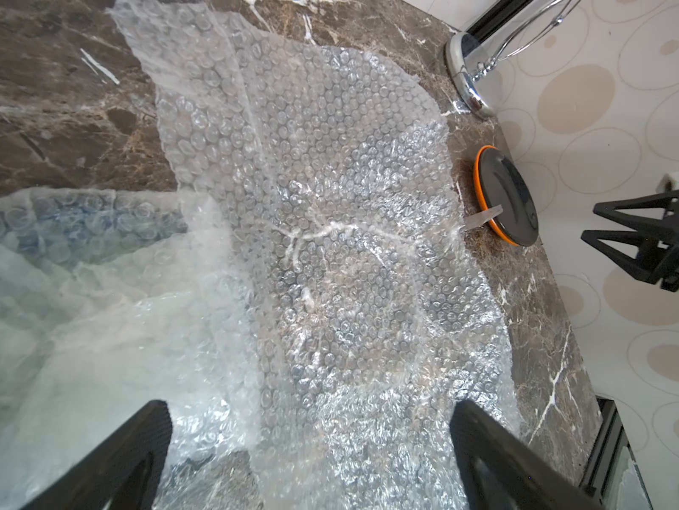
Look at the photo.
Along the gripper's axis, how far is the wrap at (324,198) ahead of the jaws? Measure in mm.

approx. 191 millimetres

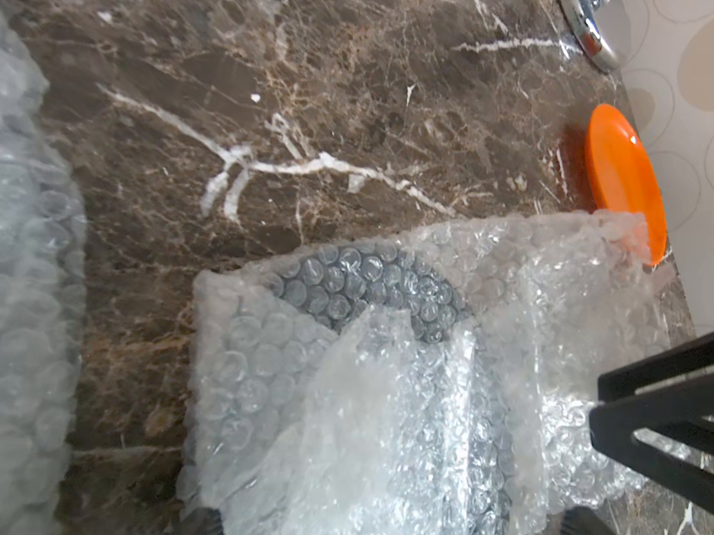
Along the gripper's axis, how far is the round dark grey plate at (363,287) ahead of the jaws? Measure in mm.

approx. 80 millimetres

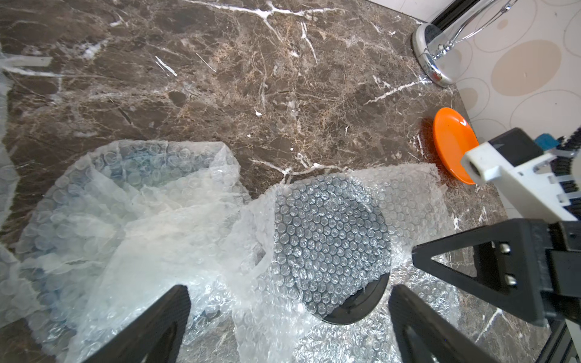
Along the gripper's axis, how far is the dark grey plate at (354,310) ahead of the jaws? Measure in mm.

approx. 70 millimetres

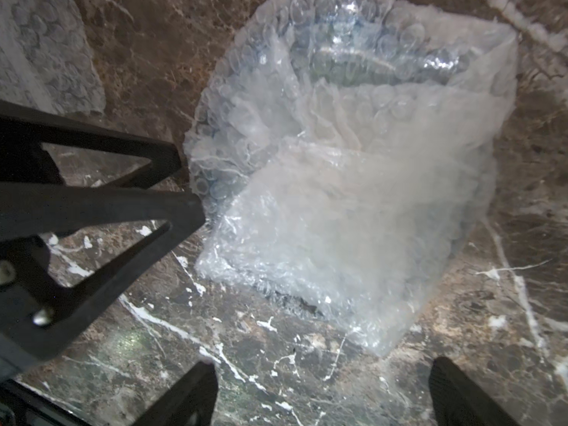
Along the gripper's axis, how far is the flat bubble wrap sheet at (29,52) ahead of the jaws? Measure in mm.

approx. 144 millimetres

